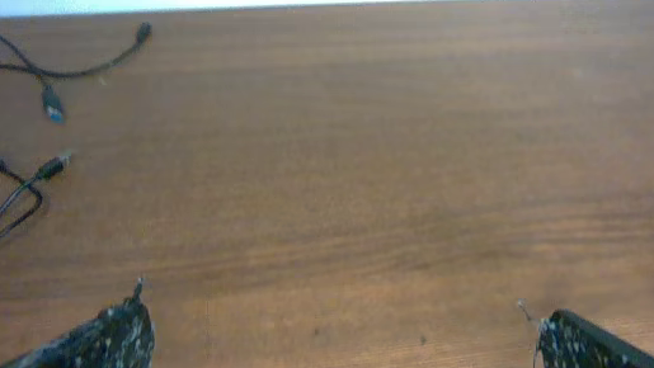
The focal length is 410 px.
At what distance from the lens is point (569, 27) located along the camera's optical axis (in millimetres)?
517

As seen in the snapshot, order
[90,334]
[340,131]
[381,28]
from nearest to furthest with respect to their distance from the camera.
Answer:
[90,334] → [340,131] → [381,28]

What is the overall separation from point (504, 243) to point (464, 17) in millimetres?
356

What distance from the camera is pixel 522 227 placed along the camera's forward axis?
1.033 ft

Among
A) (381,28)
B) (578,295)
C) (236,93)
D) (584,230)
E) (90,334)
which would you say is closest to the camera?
(90,334)

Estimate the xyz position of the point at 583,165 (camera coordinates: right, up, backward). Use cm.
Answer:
(23.3, 1.7, -35.6)

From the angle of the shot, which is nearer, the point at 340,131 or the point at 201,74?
the point at 340,131

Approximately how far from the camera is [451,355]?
0.838 feet

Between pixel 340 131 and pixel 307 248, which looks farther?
pixel 340 131

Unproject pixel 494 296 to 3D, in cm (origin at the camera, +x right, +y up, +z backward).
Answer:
(11.7, -7.9, -28.0)

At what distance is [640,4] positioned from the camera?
0.556 m

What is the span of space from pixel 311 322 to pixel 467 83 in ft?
1.014

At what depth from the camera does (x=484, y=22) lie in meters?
0.528

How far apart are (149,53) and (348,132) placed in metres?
0.266

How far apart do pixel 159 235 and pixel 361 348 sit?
0.572 ft

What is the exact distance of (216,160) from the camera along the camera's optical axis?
0.374 meters

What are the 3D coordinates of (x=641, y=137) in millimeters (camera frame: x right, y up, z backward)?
(307, 45, -377)

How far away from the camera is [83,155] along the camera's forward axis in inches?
15.11

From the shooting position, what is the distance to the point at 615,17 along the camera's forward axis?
0.532m

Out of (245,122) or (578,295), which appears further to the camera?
(245,122)

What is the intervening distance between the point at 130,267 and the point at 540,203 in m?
0.322

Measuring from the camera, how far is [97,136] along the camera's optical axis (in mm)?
400

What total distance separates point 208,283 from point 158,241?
5.7cm
